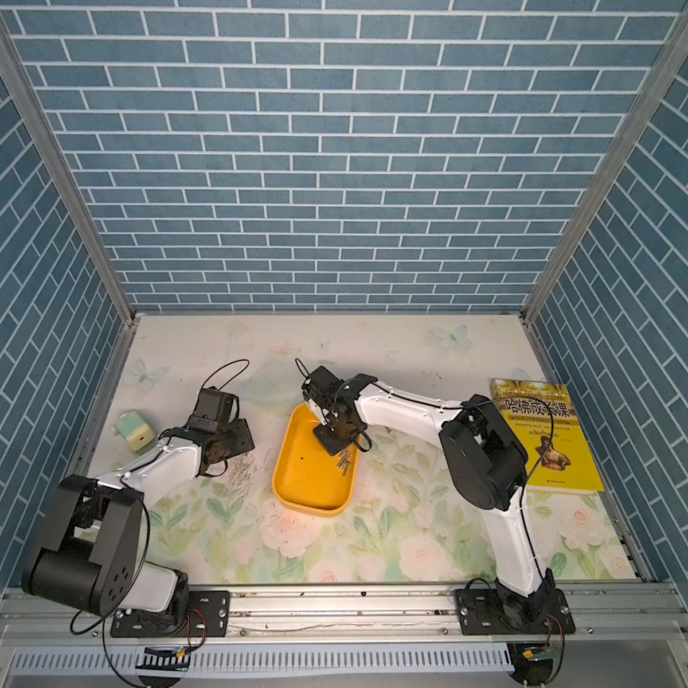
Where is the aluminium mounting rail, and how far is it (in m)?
(602, 611), 0.770 m
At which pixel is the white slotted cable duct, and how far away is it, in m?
(24, 661), 0.709 m
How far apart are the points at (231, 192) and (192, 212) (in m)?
0.115
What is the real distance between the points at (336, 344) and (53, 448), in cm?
71.4
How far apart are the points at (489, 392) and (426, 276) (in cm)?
35.3
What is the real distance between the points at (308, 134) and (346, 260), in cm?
33.9
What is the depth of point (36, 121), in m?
0.833
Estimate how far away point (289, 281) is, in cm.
118.9
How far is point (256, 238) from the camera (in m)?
1.075
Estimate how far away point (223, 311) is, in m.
1.275
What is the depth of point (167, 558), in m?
0.814
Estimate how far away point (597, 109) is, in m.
0.848
